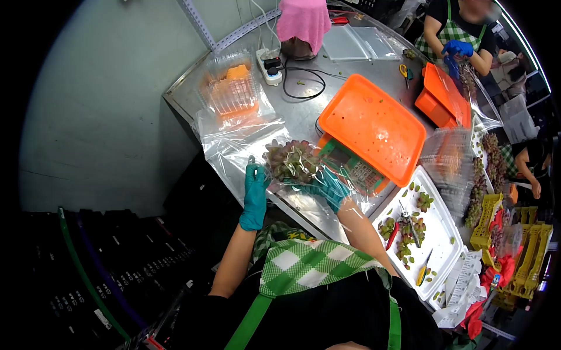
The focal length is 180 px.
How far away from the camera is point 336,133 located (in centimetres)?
42.5

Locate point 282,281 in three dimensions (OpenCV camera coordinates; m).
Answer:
(-0.012, 0.125, 0.194)

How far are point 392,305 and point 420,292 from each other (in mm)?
578

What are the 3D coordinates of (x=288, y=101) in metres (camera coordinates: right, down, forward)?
(-0.014, -0.264, 0.561)

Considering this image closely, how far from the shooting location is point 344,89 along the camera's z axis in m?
0.440

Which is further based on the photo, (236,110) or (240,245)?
(236,110)

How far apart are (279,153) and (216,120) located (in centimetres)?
30.0

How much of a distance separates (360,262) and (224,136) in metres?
0.488

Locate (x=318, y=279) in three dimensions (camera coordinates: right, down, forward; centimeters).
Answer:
(3.1, 12.1, 19.2)

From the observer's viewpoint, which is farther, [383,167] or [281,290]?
[383,167]

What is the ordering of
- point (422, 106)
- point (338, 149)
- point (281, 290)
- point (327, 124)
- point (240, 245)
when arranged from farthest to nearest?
point (422, 106)
point (338, 149)
point (327, 124)
point (240, 245)
point (281, 290)

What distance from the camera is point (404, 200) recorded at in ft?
1.691

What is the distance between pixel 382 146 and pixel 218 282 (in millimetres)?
518

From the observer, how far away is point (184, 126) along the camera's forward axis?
78.3 centimetres

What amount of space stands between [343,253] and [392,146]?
353mm

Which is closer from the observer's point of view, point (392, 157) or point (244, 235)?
point (244, 235)

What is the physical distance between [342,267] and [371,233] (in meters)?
0.177

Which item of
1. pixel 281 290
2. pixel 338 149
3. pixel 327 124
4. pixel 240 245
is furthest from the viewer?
pixel 338 149

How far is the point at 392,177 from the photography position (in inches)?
16.74

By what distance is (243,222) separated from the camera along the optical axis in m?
0.358

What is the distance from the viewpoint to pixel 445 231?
522 millimetres

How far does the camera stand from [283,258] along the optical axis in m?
0.231

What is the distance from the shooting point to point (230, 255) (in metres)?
0.341
